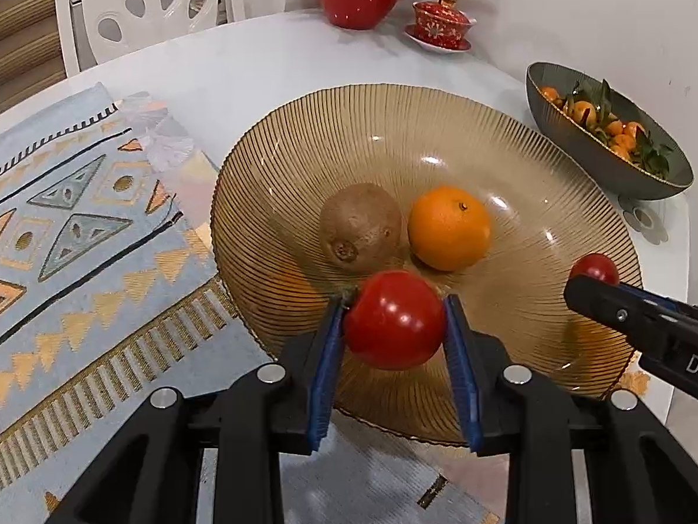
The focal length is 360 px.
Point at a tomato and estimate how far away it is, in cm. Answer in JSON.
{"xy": [395, 326], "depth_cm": 10.1}
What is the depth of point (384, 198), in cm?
23.1
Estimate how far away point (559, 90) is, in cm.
46.0
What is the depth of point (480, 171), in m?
0.302
